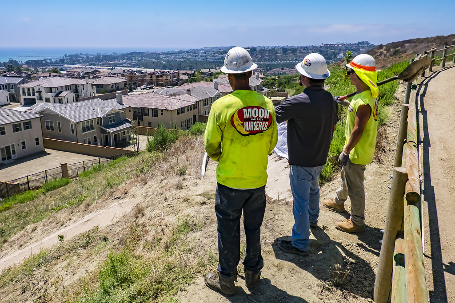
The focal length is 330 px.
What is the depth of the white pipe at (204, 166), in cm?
372.6
